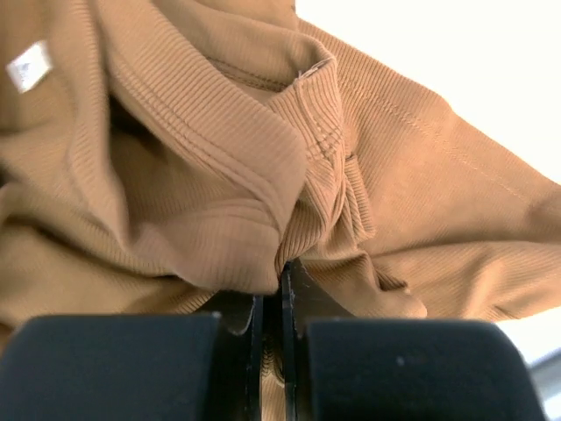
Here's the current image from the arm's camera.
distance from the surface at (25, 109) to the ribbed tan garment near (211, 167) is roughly 80 mm
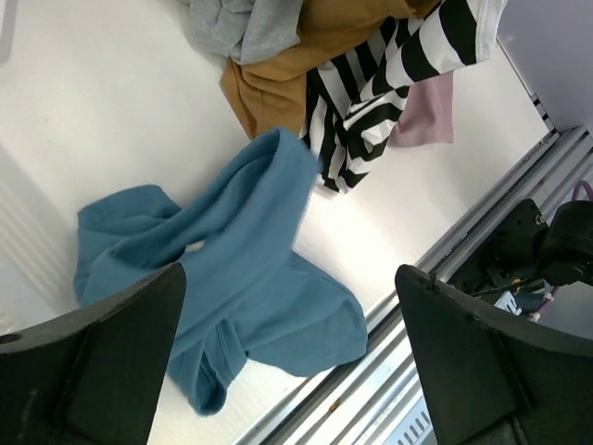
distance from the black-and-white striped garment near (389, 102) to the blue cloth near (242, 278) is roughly 245 mm
